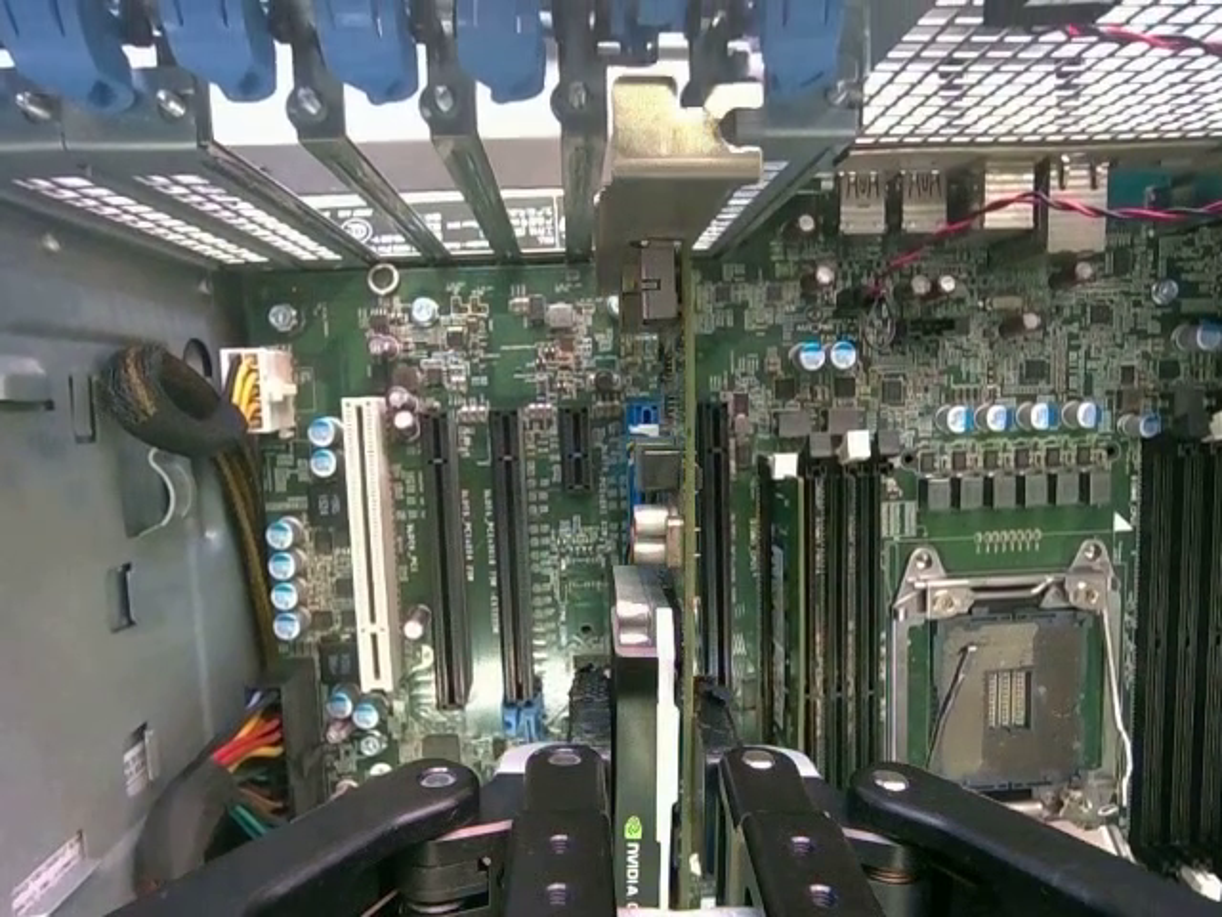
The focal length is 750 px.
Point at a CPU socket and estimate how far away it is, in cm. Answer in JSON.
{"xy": [1003, 679], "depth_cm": 23.9}
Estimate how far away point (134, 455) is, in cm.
17.5
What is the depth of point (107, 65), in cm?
10.3
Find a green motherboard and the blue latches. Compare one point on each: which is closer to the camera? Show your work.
Green motherboard: pixel (516, 344), depth ≈ 22.5 cm
Blue latches: pixel (363, 39), depth ≈ 10.0 cm
Compare the depths: 10.0 < 22.5
Closer: blue latches
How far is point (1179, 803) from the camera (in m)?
0.24
